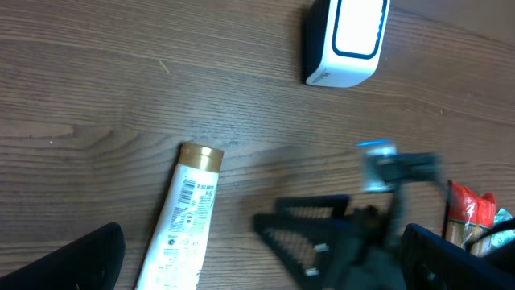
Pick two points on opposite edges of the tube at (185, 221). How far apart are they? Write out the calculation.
Actual span ≈ 5.6 cm
Opposite edges: (160, 214), (208, 229)
Span in the image = √((208 - 160)² + (229 - 214)²) = 50 px
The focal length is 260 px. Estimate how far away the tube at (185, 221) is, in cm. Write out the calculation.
Distance = focal length × actual span / span in the image = 260 × 5.6 / 50 = 29.1 cm
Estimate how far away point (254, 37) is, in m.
0.363
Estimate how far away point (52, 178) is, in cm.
27.6
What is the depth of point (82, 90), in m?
0.290
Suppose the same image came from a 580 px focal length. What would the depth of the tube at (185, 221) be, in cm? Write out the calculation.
Distance = focal length × actual span / span in the image = 580 × 5.6 / 50 = 65.0 cm
